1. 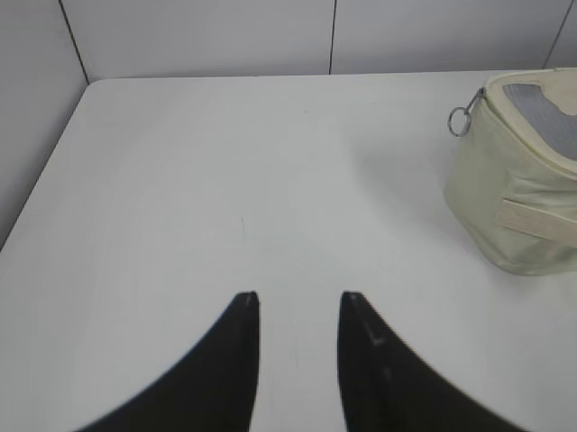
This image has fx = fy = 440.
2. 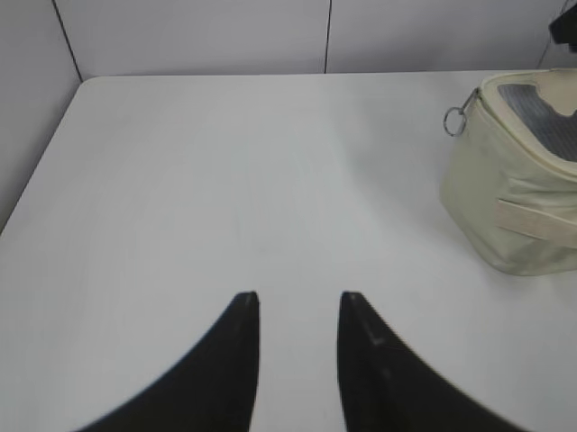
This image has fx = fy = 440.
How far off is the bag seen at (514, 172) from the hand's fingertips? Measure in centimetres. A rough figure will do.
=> ~32 centimetres.
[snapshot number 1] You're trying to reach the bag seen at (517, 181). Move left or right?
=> Right.
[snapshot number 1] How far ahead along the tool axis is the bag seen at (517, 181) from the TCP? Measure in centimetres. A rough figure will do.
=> ~26 centimetres.
